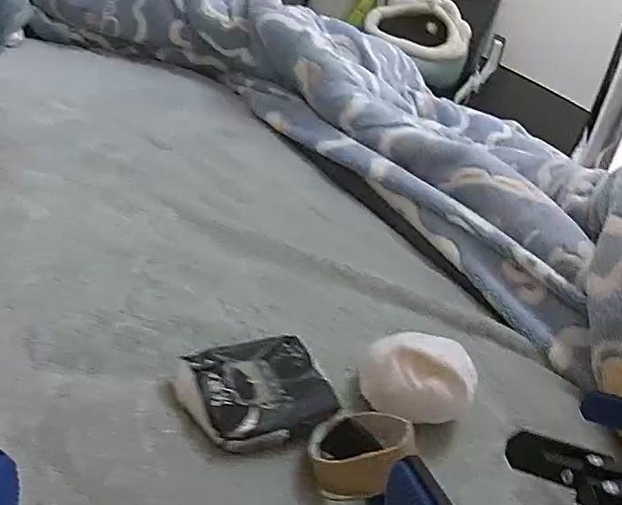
> From the camera, how far is pixel <562, 274>? Measure in mm. Digits only.
462
> What's the camera depth reading for pixel <40, 410>? Measure in mm. Digits only.
219
> what depth is pixel <150, 268> at
Measure in mm. Digits only.
349
> If you stretched a string from pixel <302, 246> straight to pixel <150, 268>, how long would it be? Measure in mm. Digits only.
139
> Say how far pixel <316, 230> is from pixel <444, 171>. Measure in mm. Digits only.
180
> Which is farther out, pixel <302, 246> or pixel <284, 92>?
pixel <284, 92>
